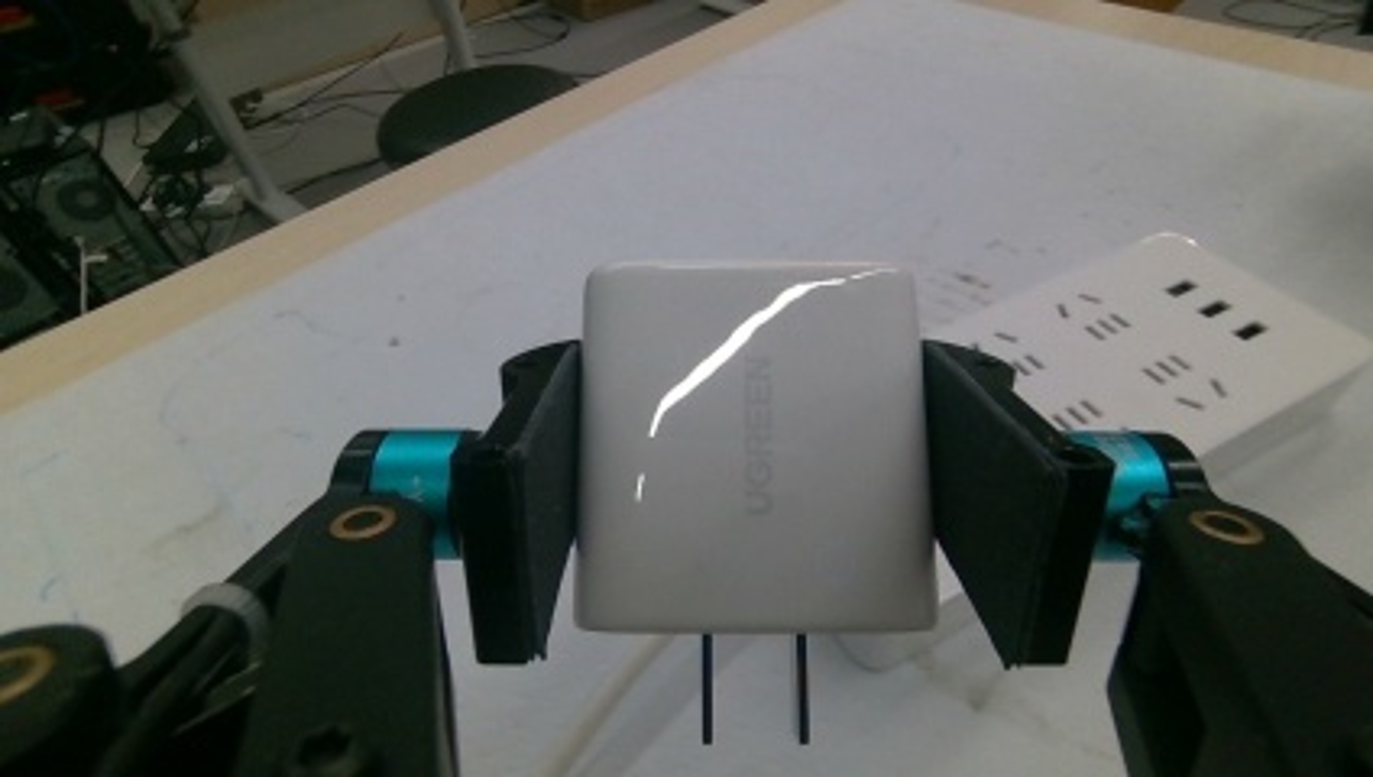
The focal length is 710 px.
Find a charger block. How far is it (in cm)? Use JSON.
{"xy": [756, 529], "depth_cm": 8.0}
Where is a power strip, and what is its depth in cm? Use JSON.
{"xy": [1157, 344], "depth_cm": 25.0}
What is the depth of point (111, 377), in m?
0.32
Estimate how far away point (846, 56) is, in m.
0.51
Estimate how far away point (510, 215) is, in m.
0.39
